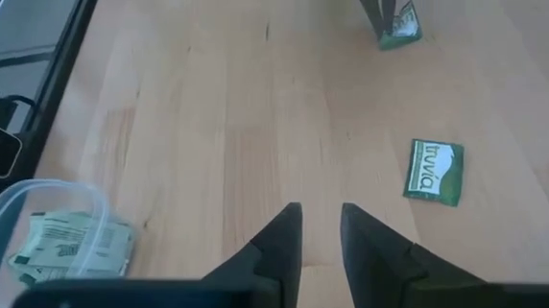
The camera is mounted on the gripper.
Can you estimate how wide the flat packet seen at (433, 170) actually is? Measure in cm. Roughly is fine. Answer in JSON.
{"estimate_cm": 4}
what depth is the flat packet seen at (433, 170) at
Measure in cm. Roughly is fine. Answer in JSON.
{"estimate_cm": 23}
